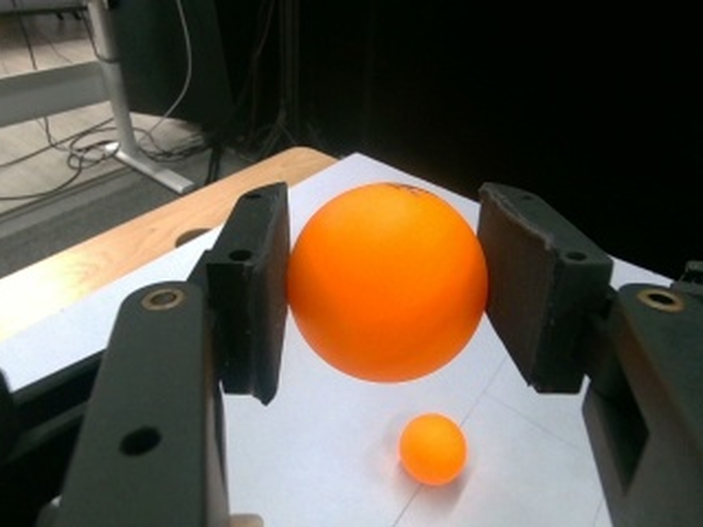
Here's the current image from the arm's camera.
How much farther than pixel (273, 418) is pixel (170, 227) from the camera?
Answer: about 201 mm
Tell me how far into the scene pixel (45, 214) sits, measured from the camera.
Answer: about 1655 mm
If I drew a straight line from pixel (45, 214) to the held ball at (387, 284), how long would it be?
Answer: about 1907 mm
Say the depth of pixel (247, 58).
Answer: about 1675 mm
I need to know: is the held ball at (387, 284) nearer the camera than the loose ball at (431, 449) is? Reply YES or NO.
Answer: YES
